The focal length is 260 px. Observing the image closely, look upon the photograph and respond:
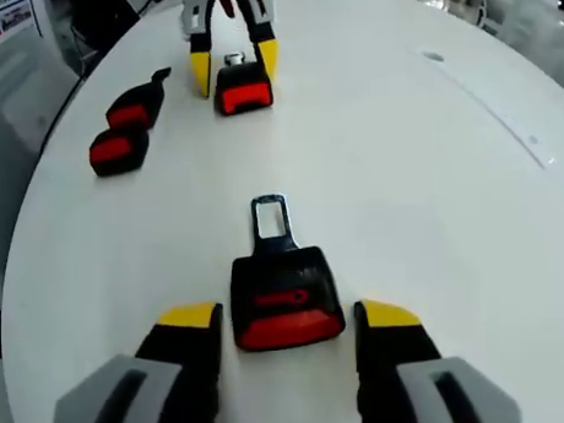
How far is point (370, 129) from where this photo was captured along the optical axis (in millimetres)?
206

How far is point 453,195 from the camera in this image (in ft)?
0.537

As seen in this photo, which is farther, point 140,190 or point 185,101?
point 185,101

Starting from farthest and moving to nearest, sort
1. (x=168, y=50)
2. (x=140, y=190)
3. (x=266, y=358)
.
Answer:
(x=168, y=50), (x=140, y=190), (x=266, y=358)

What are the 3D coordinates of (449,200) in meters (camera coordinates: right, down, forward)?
(0.123, -0.006, 0.162)

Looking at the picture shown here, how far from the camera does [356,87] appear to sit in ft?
0.808

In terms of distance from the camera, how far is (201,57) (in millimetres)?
212

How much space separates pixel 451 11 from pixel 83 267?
597.7cm

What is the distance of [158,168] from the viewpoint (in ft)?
0.627

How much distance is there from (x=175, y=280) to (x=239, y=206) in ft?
0.206

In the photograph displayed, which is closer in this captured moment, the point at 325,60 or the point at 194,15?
the point at 194,15

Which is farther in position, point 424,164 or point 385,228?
point 424,164

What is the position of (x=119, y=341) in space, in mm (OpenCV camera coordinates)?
(-94, 79, 116)

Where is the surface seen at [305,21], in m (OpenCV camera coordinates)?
(0.049, -0.371, 0.406)

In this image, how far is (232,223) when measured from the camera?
161mm

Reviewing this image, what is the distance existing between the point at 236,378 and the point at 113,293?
0.092 metres

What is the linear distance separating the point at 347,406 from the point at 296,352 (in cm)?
4.0

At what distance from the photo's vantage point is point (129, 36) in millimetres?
502

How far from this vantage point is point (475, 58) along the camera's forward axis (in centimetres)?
34.0

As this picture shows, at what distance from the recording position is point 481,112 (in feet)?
0.744

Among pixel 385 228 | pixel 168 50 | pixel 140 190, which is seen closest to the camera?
pixel 385 228

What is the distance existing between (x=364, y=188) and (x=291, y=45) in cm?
27.6

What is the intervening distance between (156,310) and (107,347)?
44mm
